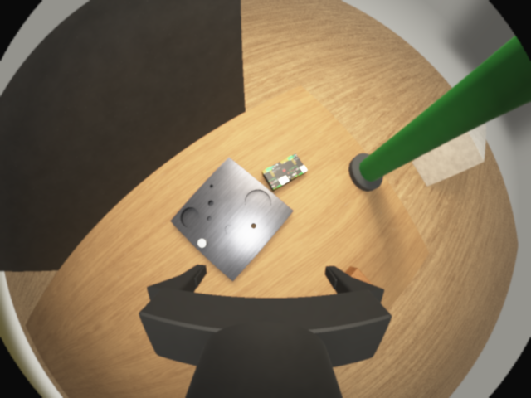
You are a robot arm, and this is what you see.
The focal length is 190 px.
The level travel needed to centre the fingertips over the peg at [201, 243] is 10.5 centimetres.
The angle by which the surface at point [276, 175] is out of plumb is 90 deg.
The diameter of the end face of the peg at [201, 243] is 1.5 centimetres.
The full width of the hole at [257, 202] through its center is 4.9 centimetres.
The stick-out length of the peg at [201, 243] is 1.7 centimetres.
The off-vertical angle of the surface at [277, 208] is 90 deg.
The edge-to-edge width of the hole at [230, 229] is 1.8 centimetres.
